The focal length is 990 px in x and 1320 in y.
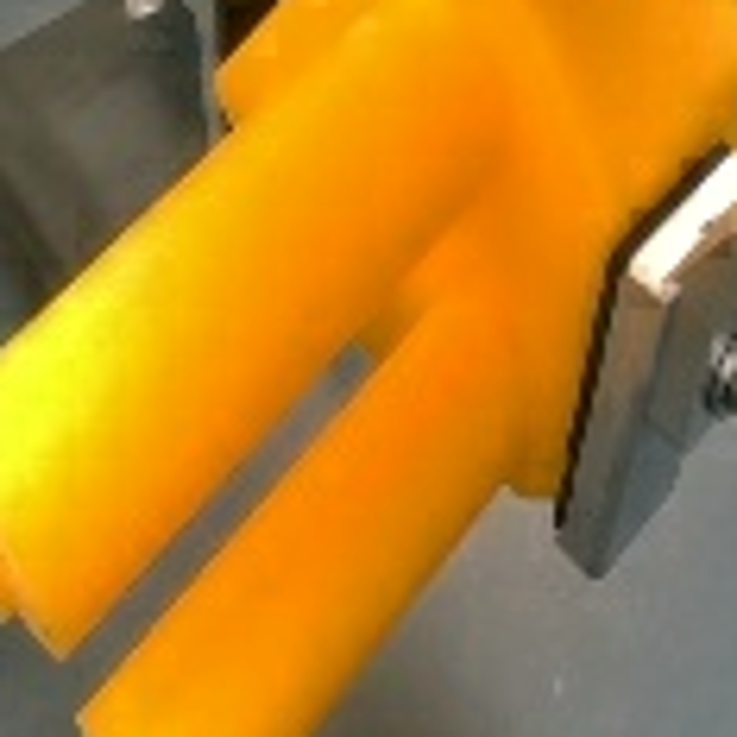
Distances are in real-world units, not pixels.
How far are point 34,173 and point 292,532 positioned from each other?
0.624 ft

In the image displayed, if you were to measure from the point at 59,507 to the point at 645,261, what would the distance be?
0.205 feet

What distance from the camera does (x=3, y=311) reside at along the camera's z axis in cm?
28.2

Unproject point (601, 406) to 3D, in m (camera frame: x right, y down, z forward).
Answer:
(0.028, 0.003, 0.117)

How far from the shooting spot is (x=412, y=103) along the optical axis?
4.11 inches

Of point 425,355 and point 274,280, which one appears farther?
point 425,355

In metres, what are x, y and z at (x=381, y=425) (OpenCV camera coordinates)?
(0.001, 0.005, 0.115)

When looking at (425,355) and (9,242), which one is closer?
(425,355)

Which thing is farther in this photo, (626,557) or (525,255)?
(626,557)

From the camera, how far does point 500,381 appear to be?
4.72 inches

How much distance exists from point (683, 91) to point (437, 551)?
0.156ft

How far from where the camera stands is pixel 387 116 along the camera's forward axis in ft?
0.338

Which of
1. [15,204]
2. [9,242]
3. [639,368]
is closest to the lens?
[639,368]

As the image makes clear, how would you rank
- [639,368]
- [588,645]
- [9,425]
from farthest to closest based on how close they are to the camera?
[588,645] > [639,368] > [9,425]

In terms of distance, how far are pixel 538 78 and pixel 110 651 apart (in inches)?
6.32

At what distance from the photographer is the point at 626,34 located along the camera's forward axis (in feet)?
0.356

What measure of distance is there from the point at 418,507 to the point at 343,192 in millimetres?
29

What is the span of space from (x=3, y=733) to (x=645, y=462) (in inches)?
6.29

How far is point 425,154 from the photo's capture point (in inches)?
4.13

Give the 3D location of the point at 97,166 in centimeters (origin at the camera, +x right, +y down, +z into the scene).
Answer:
(-8.1, -4.5, 30.1)

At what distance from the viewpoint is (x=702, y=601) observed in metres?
0.232

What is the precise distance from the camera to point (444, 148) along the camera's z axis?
0.348 ft

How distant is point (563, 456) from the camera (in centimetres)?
12.7
